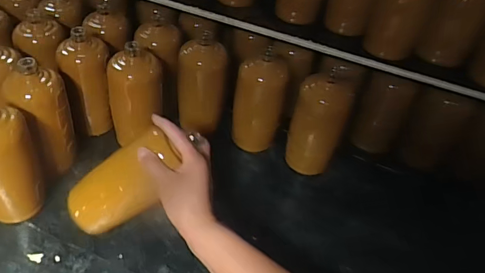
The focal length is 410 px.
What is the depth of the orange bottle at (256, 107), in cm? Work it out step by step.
Edge pixels: (270, 48), (250, 152)
Physical size ≈ 18.0 cm
Size in pixels = √((270 − 250)² + (152 − 48)²) = 106 px
Depth = focal length × physical size ÷ size in pixels = 410 × 18.0 ÷ 106 = 69.6 cm
